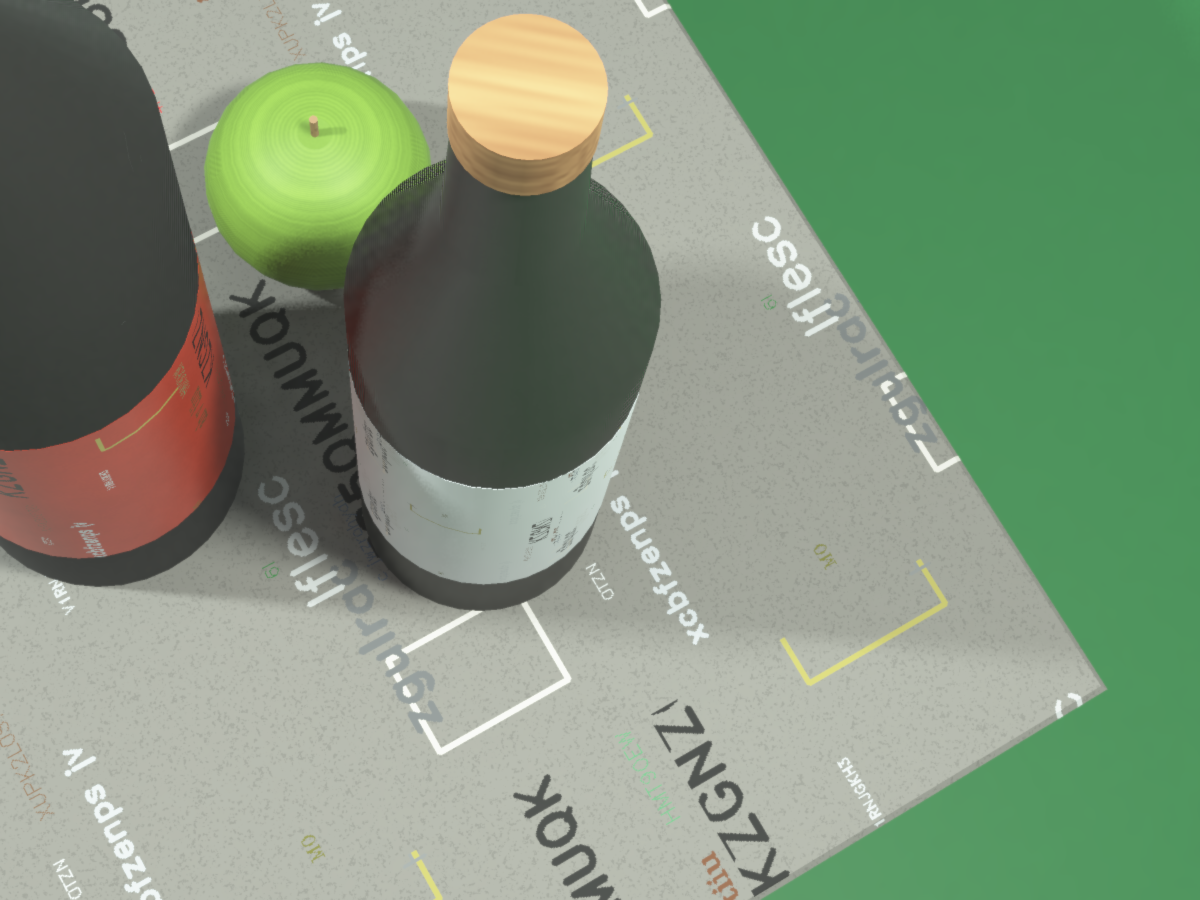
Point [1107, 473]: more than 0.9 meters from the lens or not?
yes

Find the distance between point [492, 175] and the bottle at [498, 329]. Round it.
0.07 meters

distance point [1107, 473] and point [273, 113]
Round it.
0.94 meters

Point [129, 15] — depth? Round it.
0.73 meters

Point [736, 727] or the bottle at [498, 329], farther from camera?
point [736, 727]

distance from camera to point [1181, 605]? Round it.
1.45 meters

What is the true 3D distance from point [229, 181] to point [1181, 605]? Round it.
0.96 meters

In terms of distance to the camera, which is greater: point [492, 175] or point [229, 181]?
point [229, 181]

